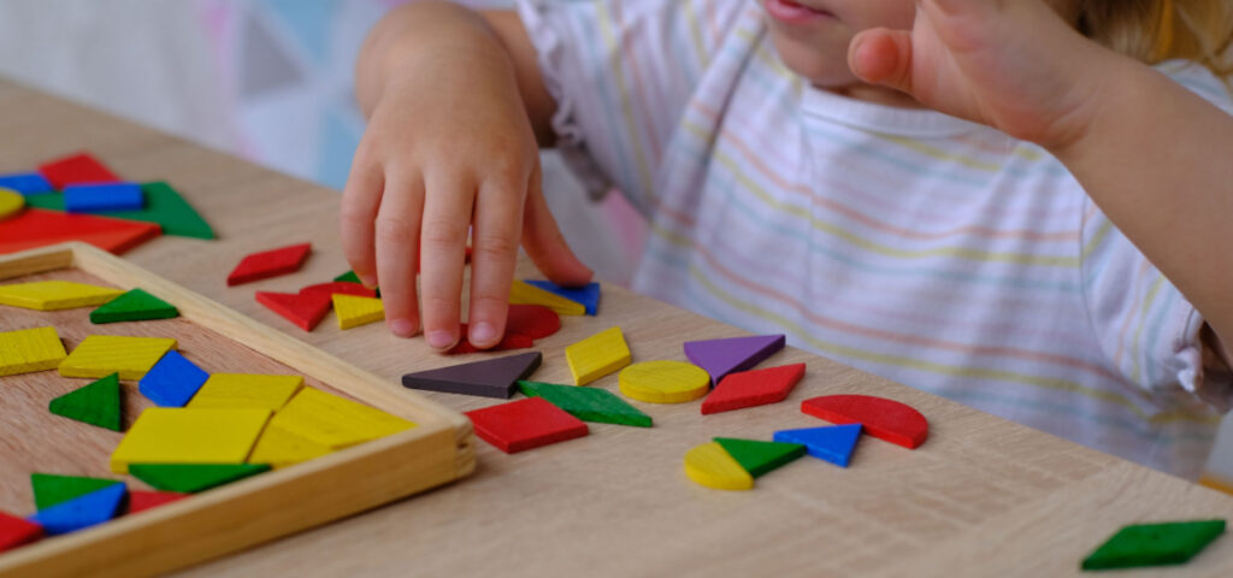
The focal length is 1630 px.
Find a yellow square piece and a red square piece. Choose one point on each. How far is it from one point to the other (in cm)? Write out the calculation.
Yellow square piece: at (190, 436), depth ≈ 45.5 cm
Red square piece: at (525, 424), depth ≈ 48.1 cm
Gap across the image ≈ 9.2 cm
Depth gap = 48.1 - 45.5 = 2.6 cm
Straight-line distance = √(gap across the image² + depth gap²) = √(9.2² + 2.6²) = 9.6 cm
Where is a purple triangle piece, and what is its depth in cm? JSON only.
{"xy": [477, 376], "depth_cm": 51.4}
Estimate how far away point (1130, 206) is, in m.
0.540
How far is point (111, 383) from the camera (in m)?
0.492
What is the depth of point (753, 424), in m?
0.489
